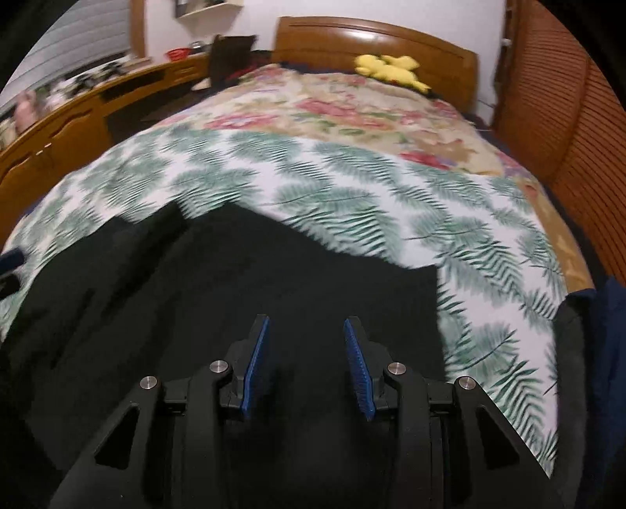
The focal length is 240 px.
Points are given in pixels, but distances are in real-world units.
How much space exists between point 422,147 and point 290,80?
95.3cm

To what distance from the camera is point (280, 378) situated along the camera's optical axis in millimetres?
146

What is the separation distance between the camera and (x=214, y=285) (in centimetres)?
19.5

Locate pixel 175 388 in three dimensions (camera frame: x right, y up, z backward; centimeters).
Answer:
(-4.5, -4.4, -6.6)

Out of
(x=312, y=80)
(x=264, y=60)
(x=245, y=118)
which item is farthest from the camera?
(x=264, y=60)

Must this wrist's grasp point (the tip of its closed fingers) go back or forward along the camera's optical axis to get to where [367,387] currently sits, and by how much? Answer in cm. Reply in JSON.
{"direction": "back", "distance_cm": 6.0}

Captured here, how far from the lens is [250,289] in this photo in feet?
0.651

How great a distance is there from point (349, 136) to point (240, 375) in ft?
1.989

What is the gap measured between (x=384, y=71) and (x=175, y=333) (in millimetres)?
1595

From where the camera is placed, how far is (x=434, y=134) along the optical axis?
628 mm

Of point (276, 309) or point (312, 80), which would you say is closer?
point (276, 309)

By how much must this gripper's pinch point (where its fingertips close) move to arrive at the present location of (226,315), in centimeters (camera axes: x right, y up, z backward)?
(-6.3, -0.7, -4.9)

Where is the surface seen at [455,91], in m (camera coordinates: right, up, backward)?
(1.022, 1.150, -1.100)

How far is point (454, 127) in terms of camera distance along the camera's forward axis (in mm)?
759

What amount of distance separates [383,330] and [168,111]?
1527mm

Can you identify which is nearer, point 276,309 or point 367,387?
point 367,387

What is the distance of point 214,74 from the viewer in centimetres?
93.2

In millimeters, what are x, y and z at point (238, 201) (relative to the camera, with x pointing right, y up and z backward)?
(-99, 88, -342)

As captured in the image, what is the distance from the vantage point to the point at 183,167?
1.343ft

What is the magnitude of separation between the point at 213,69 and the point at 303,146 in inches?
39.34

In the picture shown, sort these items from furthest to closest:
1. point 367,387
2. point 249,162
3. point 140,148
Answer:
point 140,148 → point 249,162 → point 367,387

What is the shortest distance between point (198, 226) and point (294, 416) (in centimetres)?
19.3

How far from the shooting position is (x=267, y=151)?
45.5 cm

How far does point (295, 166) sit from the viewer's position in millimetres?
418

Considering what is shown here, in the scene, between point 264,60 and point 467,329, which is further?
point 264,60

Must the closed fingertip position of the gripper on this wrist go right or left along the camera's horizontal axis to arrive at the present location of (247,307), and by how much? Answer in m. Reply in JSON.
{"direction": "left", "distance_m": 0.047}

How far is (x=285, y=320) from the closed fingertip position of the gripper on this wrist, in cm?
5.5
